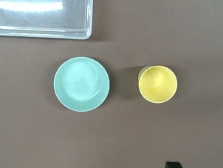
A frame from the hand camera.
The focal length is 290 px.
How much is the width of the bowl at (82,84)? Tell me briefly.
=> The estimated width of the bowl at (82,84) is 5.0 inches.
How far does the camera sit from the cup at (157,84)? Tell me briefly.
=> Relative to the camera, the cup at (157,84) sits at a depth of 24.8 inches.
What is the direct line distance between the cup at (157,84) and the bowl at (82,84)? Tell me briefly.
=> From the cup at (157,84) to the bowl at (82,84) it is 6.7 inches.
What's the depth of the bowl at (82,84) in this frame? Tell me briefly.
=> In camera coordinates, the bowl at (82,84) has a depth of 25.9 inches.
